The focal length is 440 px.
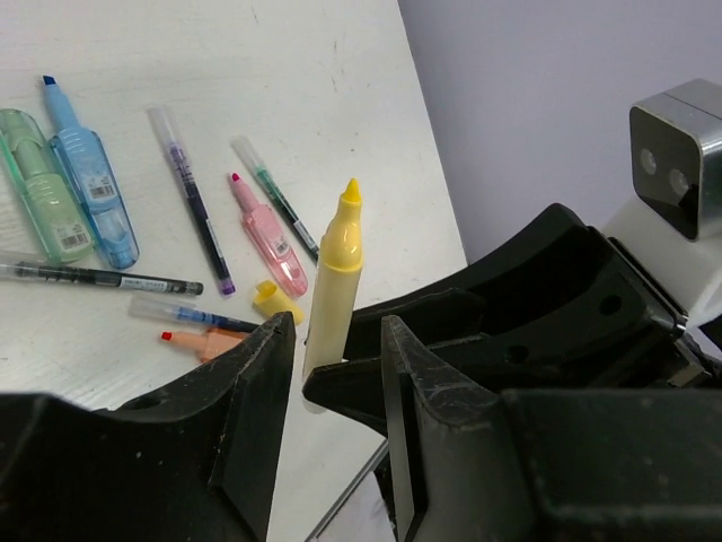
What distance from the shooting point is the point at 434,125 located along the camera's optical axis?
665 mm

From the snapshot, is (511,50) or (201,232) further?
(511,50)

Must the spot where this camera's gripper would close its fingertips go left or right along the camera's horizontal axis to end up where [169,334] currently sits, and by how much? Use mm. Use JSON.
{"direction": "left", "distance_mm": 118}

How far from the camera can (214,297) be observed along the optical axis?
33.2cm

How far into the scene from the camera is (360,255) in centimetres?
14.5

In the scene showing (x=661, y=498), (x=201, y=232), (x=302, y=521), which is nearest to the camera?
(x=661, y=498)

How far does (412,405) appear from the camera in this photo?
77 millimetres

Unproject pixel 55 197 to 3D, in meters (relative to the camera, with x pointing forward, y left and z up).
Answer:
(0.244, 0.166, 0.044)

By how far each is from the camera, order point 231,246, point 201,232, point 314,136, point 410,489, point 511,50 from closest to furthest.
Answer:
point 410,489, point 201,232, point 231,246, point 314,136, point 511,50

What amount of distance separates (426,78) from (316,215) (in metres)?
0.346

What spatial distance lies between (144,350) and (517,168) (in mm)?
541

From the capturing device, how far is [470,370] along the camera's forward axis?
0.511ft

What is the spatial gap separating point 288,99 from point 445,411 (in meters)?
0.390

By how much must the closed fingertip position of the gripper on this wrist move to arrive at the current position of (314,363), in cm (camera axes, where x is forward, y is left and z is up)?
(2.1, 0.9, -1.7)

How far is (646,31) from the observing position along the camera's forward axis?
48.9 cm

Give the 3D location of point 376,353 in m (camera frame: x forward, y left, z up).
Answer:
(0.196, -0.010, -0.035)

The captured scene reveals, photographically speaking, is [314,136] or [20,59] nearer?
[20,59]

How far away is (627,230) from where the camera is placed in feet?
0.574

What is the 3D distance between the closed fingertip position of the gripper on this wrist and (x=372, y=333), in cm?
4.4

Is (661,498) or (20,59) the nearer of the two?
(661,498)

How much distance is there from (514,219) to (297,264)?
407 millimetres

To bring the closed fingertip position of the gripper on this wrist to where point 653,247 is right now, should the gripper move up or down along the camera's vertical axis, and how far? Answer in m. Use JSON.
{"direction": "up", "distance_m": 0.027}

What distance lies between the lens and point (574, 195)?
23.73 inches

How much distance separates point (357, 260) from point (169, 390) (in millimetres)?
76

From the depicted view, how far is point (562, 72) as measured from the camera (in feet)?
1.804

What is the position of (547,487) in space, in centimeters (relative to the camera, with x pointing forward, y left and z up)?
(3.1, -1.4, -1.5)

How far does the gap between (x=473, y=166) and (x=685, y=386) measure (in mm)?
566
